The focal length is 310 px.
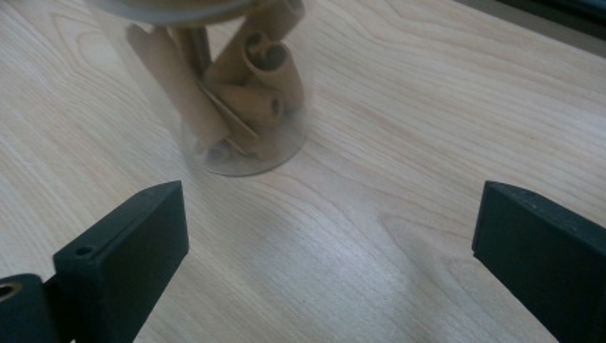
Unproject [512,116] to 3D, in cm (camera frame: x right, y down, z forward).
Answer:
(10.1, -2.6, 14.9)

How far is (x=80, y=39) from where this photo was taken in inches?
7.08

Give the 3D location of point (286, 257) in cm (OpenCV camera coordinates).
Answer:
(-0.6, 3.3, 12.0)

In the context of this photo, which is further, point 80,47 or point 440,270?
point 80,47

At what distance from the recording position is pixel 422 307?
0.110 metres

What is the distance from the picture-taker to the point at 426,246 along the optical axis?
0.396ft

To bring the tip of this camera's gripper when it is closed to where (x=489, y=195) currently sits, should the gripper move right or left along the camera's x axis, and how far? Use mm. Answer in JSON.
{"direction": "right", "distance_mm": 39}

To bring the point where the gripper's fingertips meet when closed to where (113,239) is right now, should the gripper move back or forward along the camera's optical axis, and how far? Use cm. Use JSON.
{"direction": "back", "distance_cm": 5.3}

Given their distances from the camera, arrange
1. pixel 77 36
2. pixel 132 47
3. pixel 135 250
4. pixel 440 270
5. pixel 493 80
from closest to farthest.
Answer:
pixel 135 250 < pixel 132 47 < pixel 440 270 < pixel 493 80 < pixel 77 36

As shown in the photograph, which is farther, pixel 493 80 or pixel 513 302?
pixel 493 80

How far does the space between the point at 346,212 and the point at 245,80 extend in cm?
6.5

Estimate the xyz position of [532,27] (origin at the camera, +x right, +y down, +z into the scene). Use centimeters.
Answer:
(13.3, -8.3, 17.8)

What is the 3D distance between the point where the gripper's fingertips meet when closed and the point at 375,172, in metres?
0.034

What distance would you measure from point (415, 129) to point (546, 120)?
0.064 metres

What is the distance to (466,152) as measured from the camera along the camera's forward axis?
0.140 m

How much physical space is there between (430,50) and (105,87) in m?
0.176

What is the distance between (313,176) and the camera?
136 mm

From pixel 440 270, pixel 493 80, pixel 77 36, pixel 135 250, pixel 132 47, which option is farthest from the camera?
pixel 77 36

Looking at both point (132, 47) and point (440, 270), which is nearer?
point (132, 47)

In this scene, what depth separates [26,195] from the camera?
0.133 metres

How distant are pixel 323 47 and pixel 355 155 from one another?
0.231 feet

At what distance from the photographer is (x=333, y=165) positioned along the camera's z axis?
138 mm

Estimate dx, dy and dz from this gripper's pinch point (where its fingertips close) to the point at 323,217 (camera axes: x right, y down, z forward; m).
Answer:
(0.000, 0.013, 0.014)

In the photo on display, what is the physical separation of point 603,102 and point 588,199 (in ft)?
0.193

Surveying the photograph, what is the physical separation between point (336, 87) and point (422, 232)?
0.268 feet

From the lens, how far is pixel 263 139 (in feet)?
0.403

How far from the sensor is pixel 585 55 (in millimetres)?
167
